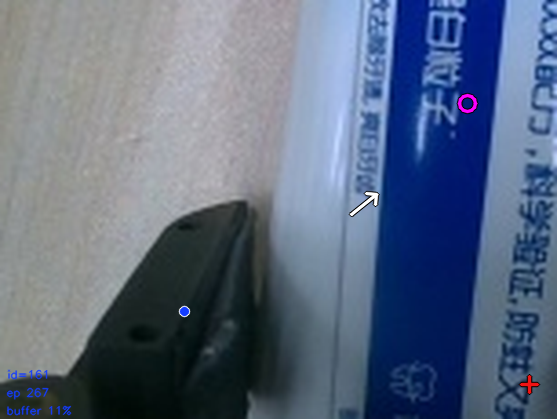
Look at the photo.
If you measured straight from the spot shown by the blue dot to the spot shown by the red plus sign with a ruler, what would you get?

roughly 3 centimeters

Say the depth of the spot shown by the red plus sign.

roughly 7 centimeters

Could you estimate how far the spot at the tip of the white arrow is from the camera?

roughly 8 centimeters

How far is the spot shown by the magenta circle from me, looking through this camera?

roughly 7 centimeters

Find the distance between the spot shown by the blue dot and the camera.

roughly 7 centimeters

